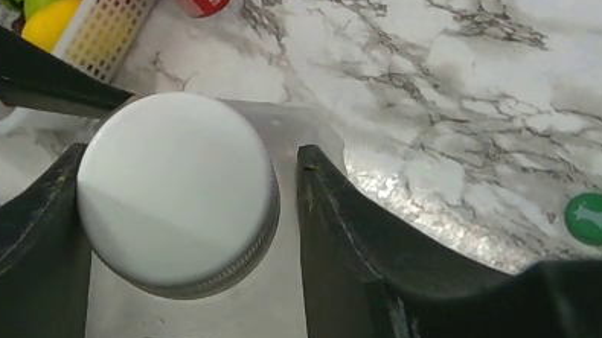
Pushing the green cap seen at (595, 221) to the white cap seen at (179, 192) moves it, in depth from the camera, closer
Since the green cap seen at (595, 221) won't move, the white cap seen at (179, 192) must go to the right in the image to meet it.
